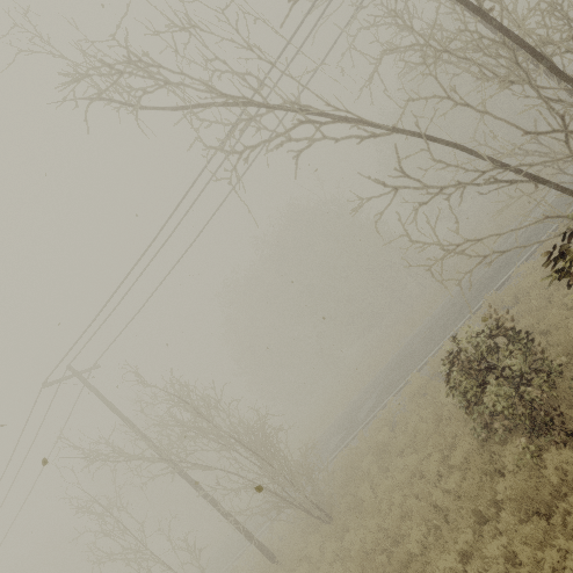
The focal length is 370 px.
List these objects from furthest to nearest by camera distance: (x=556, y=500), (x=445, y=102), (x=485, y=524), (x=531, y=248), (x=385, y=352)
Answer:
(x=445, y=102)
(x=385, y=352)
(x=531, y=248)
(x=485, y=524)
(x=556, y=500)

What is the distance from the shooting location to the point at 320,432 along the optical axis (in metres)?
29.0

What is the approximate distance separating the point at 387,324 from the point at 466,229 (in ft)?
48.4

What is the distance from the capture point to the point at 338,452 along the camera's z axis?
19469mm

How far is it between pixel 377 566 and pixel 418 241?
25.1 ft

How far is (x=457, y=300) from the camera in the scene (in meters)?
20.0

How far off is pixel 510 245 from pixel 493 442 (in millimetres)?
13747

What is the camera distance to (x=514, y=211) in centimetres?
2424

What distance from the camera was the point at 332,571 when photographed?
1032cm

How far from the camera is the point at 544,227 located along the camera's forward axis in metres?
16.1

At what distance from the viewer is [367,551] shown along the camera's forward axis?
31.6ft

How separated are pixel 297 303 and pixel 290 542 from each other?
27.6 meters

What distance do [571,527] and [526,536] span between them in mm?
855

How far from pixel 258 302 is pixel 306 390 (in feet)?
38.9

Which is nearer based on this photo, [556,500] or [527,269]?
[556,500]

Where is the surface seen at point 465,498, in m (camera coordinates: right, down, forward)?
(3.76, 4.44, 7.42)

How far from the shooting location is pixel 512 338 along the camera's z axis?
7793 mm

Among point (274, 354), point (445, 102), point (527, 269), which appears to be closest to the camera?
point (527, 269)

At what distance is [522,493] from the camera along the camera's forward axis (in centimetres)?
592

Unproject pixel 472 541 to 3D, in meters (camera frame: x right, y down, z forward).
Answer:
(3.52, 4.81, 6.65)

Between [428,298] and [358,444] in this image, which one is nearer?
[358,444]

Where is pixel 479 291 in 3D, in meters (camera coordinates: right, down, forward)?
(9.50, 0.29, 17.71)

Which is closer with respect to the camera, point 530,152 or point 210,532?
point 530,152
